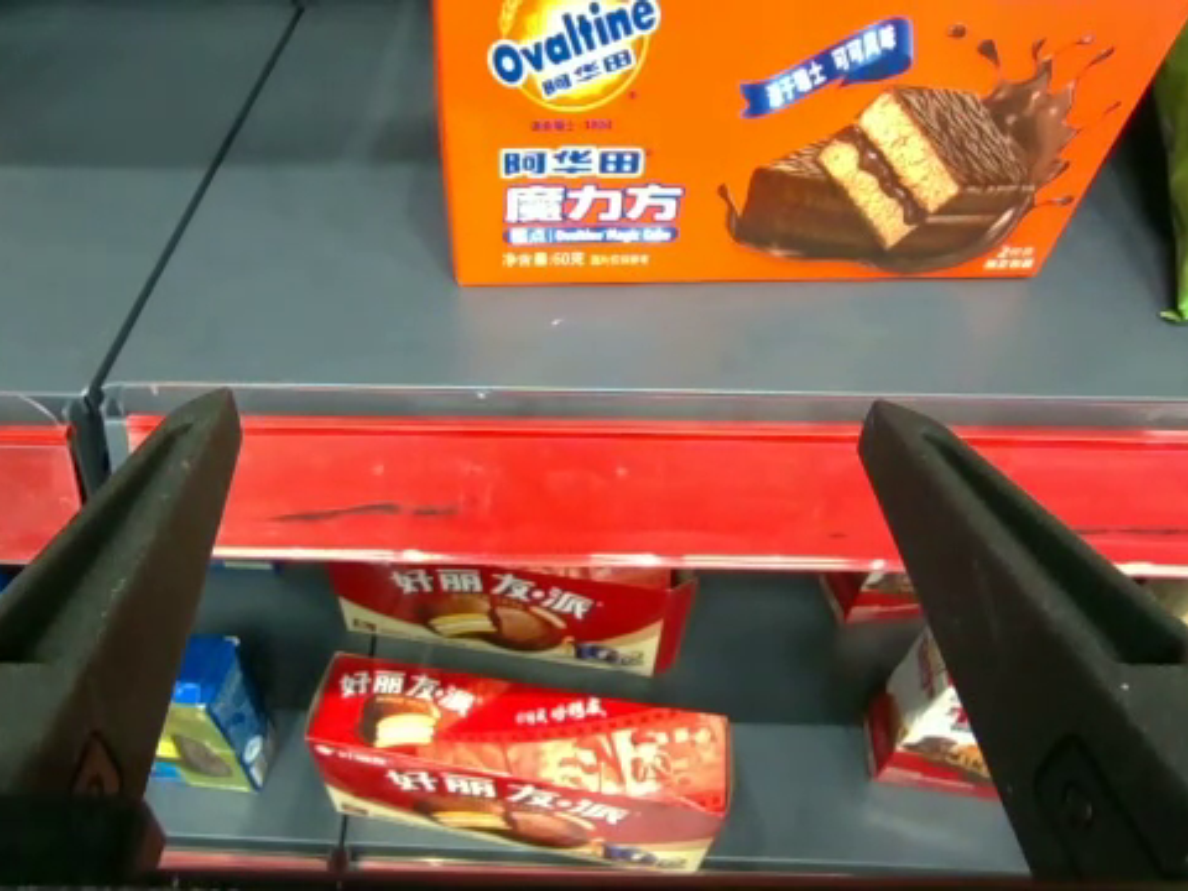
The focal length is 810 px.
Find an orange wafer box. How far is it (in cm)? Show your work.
Location: (775, 137)
Opposite edges: (441, 143), (1112, 143)
Apparent span = 1112 - 441 = 671 px
Actual span ≈ 17.6 cm
Depth = focal length * actual span / apparent span = 810 * 17.6 / 671 = 21.2 cm
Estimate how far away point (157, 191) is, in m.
0.291
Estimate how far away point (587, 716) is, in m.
0.478
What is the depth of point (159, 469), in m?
0.102
